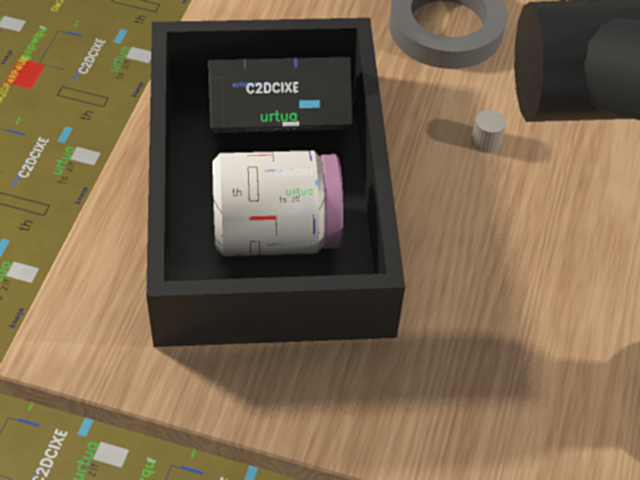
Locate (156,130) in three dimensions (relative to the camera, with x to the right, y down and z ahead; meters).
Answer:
(-0.138, -0.093, 1.036)

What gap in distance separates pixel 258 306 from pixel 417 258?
171 mm

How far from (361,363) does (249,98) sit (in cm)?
24.9

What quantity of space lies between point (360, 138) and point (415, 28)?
14.6cm

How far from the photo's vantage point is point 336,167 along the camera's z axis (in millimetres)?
1006

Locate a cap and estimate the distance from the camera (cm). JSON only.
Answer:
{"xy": [488, 131], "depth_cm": 111.1}

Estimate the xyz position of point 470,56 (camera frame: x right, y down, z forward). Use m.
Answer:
(0.146, -0.178, 1.186)

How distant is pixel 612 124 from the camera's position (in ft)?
3.807

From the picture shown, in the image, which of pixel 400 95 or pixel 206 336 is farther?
pixel 400 95

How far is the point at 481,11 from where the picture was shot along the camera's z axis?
123.1cm

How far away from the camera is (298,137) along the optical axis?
1132mm

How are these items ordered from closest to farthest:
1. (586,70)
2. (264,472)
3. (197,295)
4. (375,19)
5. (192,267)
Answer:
(586,70) < (197,295) < (192,267) < (375,19) < (264,472)

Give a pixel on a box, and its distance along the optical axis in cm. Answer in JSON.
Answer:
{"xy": [280, 94], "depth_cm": 105.7}

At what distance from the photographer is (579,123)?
1160 millimetres

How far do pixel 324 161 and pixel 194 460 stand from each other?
3.470ft

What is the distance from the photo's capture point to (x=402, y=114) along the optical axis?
1158 millimetres

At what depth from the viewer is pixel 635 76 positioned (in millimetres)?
831

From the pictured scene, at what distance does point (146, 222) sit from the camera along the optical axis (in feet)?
3.516

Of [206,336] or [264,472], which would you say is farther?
[264,472]
